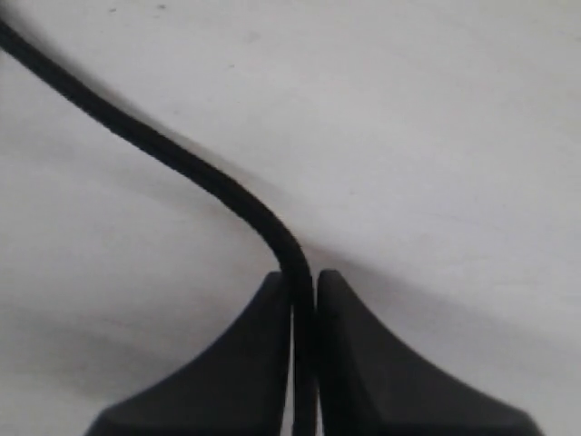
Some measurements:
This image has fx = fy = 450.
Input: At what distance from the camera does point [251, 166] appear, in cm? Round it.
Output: about 16 cm
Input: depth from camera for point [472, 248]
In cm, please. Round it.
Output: about 17 cm
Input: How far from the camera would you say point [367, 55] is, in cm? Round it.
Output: about 16 cm
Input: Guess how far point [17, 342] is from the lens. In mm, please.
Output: about 155 mm
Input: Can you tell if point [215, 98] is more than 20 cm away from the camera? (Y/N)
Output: N
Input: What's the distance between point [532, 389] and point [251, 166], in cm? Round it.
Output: about 14 cm
